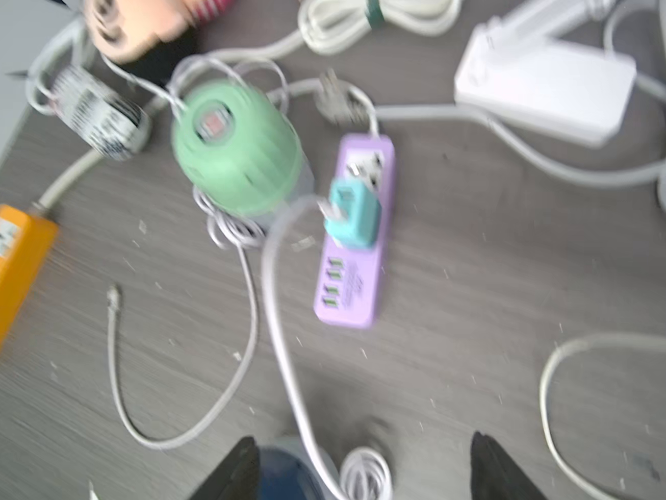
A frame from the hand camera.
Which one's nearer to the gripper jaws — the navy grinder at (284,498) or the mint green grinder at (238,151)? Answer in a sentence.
It's the navy grinder that's closer.
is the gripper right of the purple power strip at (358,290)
yes
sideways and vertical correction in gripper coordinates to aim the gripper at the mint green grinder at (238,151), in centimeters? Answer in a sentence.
The gripper should go 9.4 cm left and 4.2 cm up.
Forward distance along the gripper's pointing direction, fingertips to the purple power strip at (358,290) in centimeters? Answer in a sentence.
I'd say 17.8 cm.
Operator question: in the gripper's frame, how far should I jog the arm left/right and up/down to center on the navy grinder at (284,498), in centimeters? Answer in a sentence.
The sideways and vertical offset from the gripper's axis to the navy grinder at (284,498) is 5.1 cm left and 12.0 cm down.
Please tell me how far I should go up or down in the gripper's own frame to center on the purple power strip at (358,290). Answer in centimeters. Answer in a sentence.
Move the gripper 6.2 cm down.
